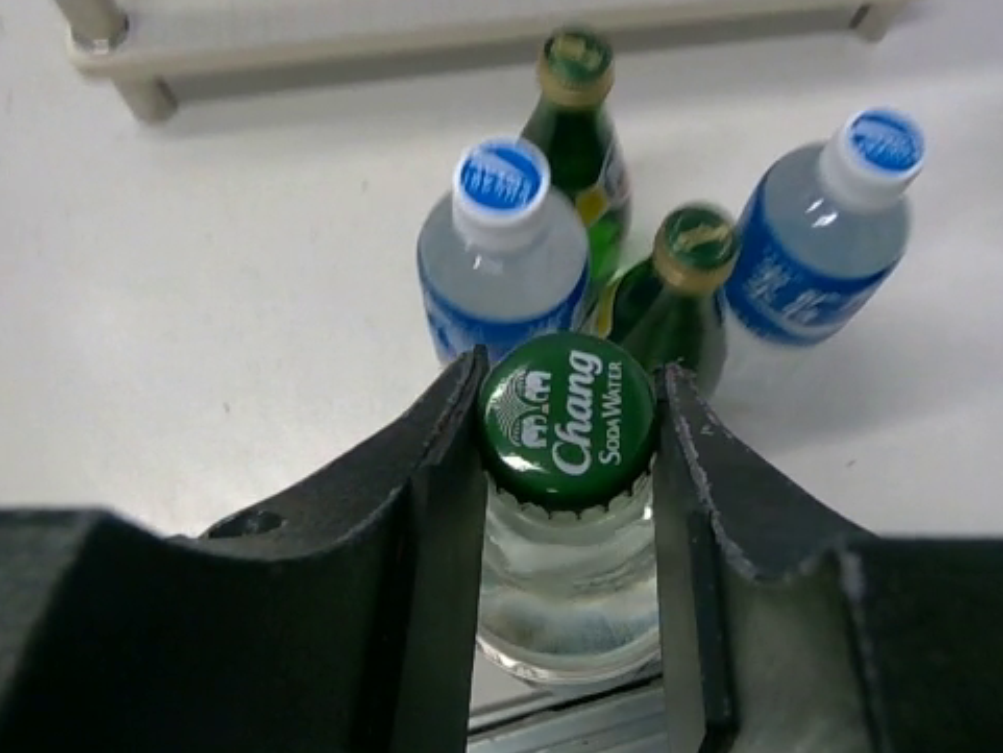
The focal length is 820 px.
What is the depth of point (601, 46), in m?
0.295
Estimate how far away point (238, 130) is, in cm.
47.6
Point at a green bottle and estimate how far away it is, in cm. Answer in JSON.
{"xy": [570, 130], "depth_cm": 31.8}
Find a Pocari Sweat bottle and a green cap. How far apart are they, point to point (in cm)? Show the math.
Pocari Sweat bottle: pixel (501, 247), depth ~ 25.6 cm
Green cap: pixel (566, 403), depth ~ 12.4 cm
Gap in the image plane ~ 4.0 cm
Depth gap = 25.6 - 12.4 = 13.2 cm
Total distance = sqrt(gap in the image plane**2 + depth gap**2) = sqrt(4.0**2 + 13.2**2) = 13.8 cm
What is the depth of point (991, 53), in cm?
56.6
